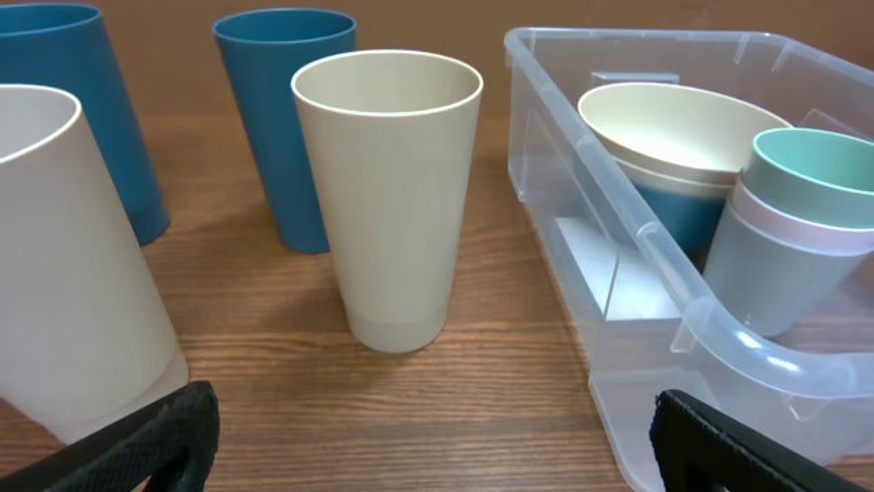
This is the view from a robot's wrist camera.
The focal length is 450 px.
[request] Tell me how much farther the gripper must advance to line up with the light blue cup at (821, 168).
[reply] About 18.7 cm, forward only.
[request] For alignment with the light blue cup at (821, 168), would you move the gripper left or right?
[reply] Easy: right.
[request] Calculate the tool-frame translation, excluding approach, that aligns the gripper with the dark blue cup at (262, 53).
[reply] Translate 10.2 cm to the left and 6.0 cm up.
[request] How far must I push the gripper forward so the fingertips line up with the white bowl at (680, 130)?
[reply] 35.3 cm in the pointing direction.
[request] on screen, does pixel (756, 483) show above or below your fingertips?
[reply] Pixel (756, 483) appears below the fingertips in the photo.
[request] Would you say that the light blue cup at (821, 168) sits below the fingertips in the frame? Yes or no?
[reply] No.
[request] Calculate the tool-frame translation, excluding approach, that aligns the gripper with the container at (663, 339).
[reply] In the gripper's frame, pointing the fingers straight at the container at (663, 339) calls for a shift of 9.5 cm to the right and 4.5 cm down.
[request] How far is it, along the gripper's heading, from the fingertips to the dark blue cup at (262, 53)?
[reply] It's 20.9 cm.
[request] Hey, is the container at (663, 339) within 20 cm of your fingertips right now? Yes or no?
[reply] yes
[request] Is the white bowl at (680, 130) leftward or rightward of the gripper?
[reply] Right, that's it.
